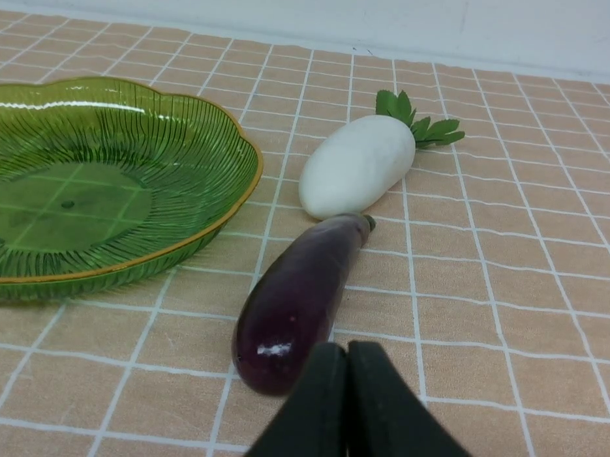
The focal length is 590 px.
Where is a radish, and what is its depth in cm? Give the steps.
Location: (359, 161)
Opposite edges: (350, 123), (394, 183)
Size in the image = √((394 - 350)² + (183 - 123)²) = 74 px
Actual size ≈ 5.6 cm
Depth = focal length · actual size / size in the image = 590 · 5.6 / 74 = 44.6 cm
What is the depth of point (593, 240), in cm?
43.4
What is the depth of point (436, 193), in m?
0.468
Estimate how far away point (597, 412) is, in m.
0.301
